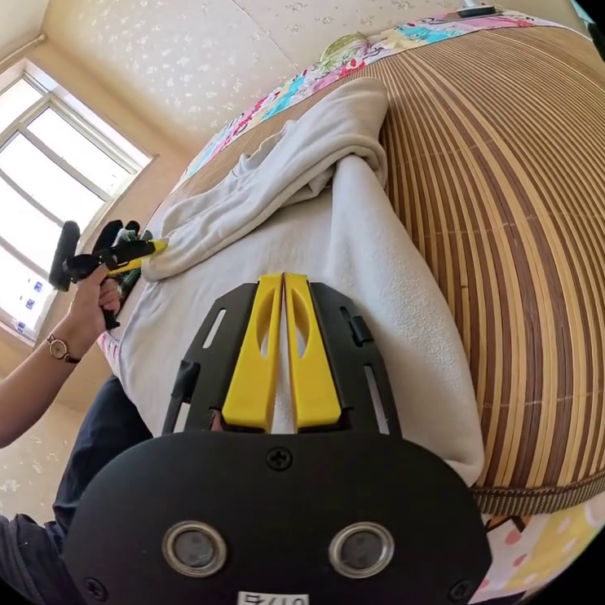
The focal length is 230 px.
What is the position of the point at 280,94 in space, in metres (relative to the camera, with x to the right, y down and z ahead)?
(-0.097, -1.185, 0.980)

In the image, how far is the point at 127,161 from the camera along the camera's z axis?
164.0cm

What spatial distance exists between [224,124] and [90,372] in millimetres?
2548

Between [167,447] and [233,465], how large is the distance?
1.7 centimetres

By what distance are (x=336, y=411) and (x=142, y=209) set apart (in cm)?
239.2

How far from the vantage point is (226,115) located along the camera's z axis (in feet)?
4.94

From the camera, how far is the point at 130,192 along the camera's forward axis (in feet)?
5.31

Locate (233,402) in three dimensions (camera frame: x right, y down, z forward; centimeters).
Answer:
(-2.0, 3.0, 6.4)

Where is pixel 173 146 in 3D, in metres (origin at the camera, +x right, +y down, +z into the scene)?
(-1.374, -1.671, 1.857)

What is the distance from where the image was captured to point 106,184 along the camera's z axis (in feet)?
5.18

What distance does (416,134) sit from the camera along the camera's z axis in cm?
21.4

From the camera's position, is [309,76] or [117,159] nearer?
[309,76]

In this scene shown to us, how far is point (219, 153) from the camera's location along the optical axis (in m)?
0.94

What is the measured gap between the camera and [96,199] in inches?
60.12

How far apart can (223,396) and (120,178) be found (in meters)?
2.77

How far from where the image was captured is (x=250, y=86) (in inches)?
48.53

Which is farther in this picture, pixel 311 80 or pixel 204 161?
pixel 204 161

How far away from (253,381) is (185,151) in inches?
110.48

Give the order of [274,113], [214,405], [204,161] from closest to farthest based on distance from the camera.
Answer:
[214,405] → [274,113] → [204,161]

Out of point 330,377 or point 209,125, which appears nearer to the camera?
point 330,377

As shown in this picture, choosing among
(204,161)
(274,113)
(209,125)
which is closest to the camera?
(274,113)

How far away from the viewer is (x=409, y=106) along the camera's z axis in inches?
9.92

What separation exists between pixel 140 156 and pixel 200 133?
0.69m
